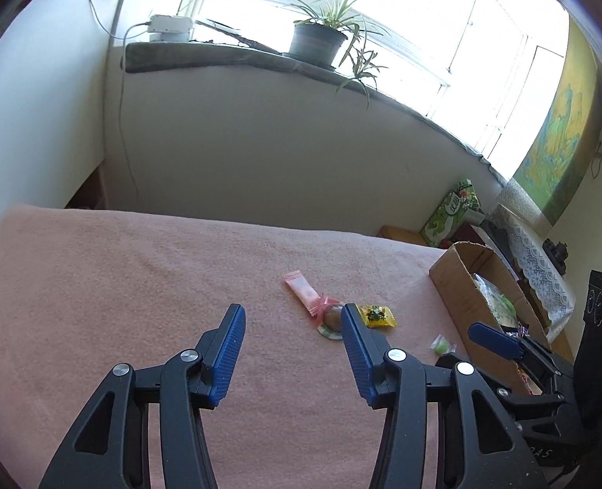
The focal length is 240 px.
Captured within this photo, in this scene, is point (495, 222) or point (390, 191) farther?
point (495, 222)

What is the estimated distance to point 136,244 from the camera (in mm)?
195

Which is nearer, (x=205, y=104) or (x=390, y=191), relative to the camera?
(x=205, y=104)

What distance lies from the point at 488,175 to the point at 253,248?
106.9cm

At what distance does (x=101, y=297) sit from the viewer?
146 millimetres

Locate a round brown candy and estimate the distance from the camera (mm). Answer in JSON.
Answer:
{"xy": [331, 318], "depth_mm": 204}

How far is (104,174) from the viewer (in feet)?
1.61

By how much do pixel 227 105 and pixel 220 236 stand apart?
399mm

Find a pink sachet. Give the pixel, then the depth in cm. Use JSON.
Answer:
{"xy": [299, 290], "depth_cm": 22.3}

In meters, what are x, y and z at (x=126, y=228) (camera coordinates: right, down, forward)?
(-0.181, -0.017, 0.203)

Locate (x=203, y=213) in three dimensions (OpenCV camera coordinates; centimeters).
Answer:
(-28.9, -9.2, 66.9)

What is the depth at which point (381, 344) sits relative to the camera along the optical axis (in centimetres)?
8.6

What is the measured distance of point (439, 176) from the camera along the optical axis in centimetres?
75.6

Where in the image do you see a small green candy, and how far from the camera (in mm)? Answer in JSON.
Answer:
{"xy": [441, 343], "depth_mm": 218}

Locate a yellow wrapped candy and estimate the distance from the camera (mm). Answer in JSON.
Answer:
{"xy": [376, 315], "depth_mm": 223}

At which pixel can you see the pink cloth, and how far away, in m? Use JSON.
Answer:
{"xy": [141, 284], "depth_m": 0.171}

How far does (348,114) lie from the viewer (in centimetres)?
54.9

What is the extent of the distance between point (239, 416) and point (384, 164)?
73.0 cm

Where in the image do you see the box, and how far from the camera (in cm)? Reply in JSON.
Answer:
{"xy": [458, 284], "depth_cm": 25.7}

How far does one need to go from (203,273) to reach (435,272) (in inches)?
11.71

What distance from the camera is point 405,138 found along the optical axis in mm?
629

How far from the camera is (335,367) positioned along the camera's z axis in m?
0.18
